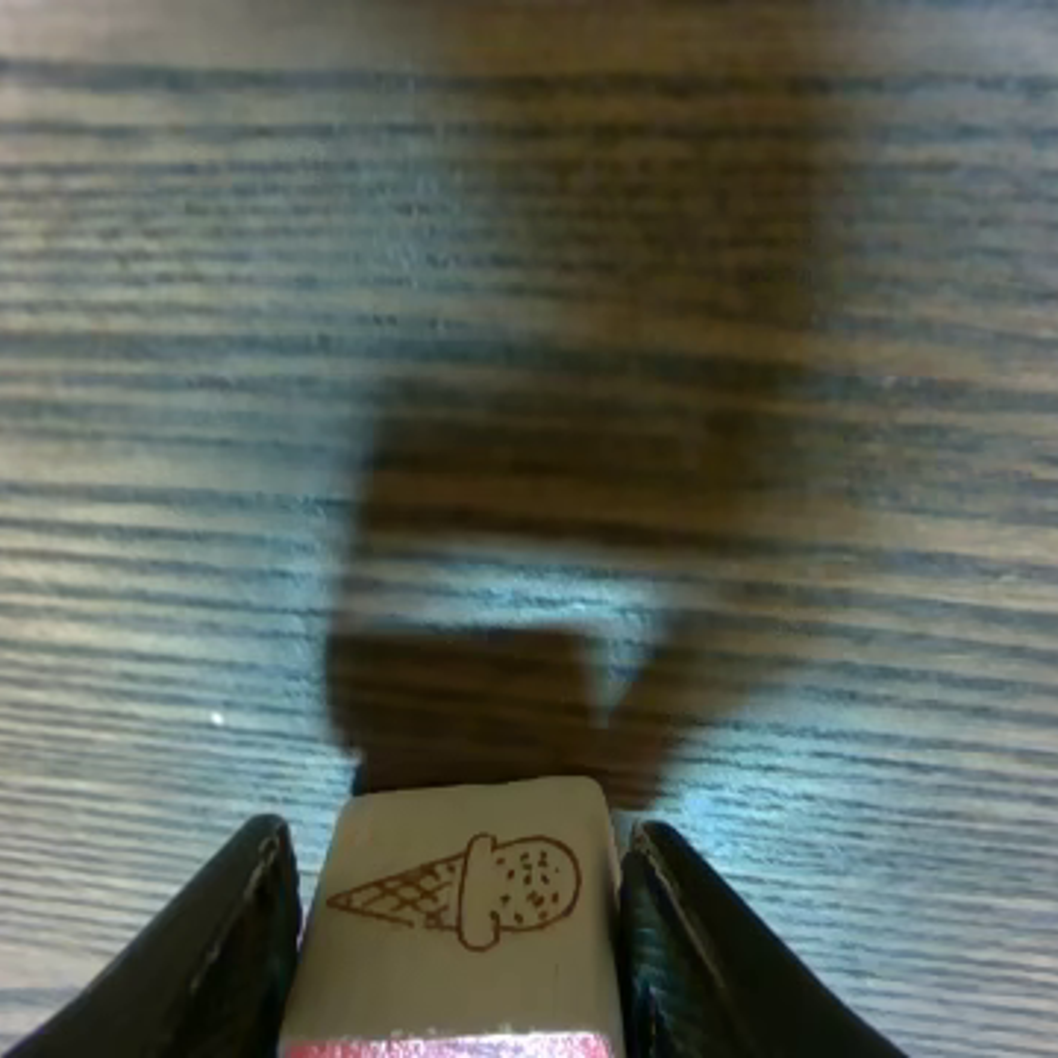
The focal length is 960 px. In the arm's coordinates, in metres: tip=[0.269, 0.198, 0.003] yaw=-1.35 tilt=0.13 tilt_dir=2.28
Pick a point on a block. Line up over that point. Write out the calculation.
Block: at (456, 965)
Where the gripper would land: (456, 875)
Gap right in the picture ~ 0.002 m
Gap up in the picture ~ 0.005 m, ignoring height (the point only appears below the landing spot because of the viewpoint)
Picture right, in the arm's axes = (cos(yaw), sin(yaw)) = (cos(-1.35), sin(-1.35)) = (0.219, -0.976)
Picture up, in the arm's axes = (-sin(yaw), cos(yaw)) = (0.976, 0.219)
Move = gap right * picture right + gap up * picture up = 0.002 * (0.219, -0.976) + 0.005 * (0.976, 0.219) = (0.005, -0.001) m
New position = tip + move = (0.269, 0.198) + (0.005, -0.001) = (0.274, 0.197) m
Distance to move = sqrt(0.005**2 + (-0.001)**2) = 0.005 m
Lined up before moving (within 0.02 m)? 0.005 < 0.02, so yes
